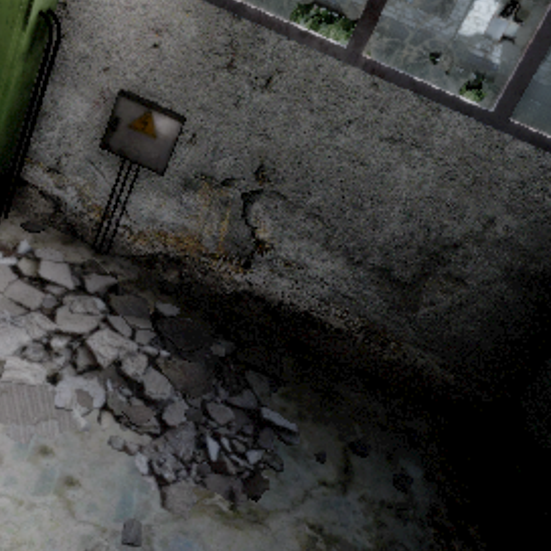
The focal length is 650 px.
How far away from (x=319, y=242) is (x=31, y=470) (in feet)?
9.55

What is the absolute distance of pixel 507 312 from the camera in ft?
19.7

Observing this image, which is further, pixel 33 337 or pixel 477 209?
pixel 477 209

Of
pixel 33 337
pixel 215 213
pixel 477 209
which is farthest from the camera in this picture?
pixel 215 213

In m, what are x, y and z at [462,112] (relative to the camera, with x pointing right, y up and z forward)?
(1.55, 1.37, 5.21)

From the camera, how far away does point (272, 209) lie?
5.83 metres

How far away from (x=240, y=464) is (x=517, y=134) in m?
3.33

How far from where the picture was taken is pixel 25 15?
479cm

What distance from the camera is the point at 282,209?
229 inches

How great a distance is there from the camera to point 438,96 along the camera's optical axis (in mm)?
5169

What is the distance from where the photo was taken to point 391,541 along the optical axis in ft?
16.5

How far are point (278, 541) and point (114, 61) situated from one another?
12.6ft

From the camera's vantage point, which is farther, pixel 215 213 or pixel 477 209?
pixel 215 213

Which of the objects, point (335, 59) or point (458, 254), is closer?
point (335, 59)

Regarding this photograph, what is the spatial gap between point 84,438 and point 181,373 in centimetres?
96

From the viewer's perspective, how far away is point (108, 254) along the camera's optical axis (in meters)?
6.29

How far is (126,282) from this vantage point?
19.9 feet

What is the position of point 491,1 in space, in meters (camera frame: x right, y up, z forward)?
(9.11, 11.58, 25.55)

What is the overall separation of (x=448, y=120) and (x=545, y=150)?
32.6 inches

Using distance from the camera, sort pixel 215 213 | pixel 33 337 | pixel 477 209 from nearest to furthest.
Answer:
pixel 33 337 < pixel 477 209 < pixel 215 213

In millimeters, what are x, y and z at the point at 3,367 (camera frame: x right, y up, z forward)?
(-1904, -583, 4739)

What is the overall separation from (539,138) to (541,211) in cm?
63

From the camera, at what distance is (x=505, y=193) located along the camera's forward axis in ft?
17.9
